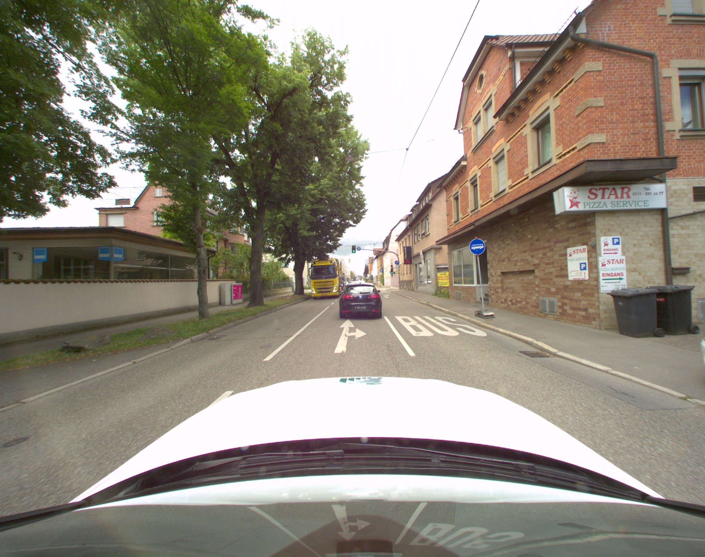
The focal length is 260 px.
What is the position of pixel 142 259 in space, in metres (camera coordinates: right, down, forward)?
(-16.71, -1.31, 20.53)

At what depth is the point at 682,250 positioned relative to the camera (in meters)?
6.70

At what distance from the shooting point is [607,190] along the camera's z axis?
658 centimetres

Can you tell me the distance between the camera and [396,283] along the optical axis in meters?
52.0

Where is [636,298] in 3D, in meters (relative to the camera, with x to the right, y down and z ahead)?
(6.13, 0.47, 5.81)

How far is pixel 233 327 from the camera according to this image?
397 inches

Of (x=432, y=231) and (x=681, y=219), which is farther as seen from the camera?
(x=432, y=231)

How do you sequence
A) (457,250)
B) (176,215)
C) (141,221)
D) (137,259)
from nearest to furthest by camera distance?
(176,215), (457,250), (137,259), (141,221)

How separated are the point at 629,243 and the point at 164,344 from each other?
12.5 metres

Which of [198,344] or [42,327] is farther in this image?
[42,327]

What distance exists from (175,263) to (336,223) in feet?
48.9

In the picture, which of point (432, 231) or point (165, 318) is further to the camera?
point (432, 231)

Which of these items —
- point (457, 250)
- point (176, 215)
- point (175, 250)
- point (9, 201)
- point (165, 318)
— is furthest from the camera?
point (175, 250)

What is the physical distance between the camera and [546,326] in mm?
7410

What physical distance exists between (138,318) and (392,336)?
11.7 meters

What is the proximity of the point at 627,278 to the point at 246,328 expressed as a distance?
449 inches

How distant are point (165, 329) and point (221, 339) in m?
1.72

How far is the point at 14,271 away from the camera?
12640 mm

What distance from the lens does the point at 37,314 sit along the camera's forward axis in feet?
26.6

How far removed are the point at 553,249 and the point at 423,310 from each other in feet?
20.9

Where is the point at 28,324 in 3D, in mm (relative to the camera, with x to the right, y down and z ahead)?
(-9818, 1391, 7887)

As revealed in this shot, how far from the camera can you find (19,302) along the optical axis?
7705 millimetres

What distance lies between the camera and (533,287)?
9390mm
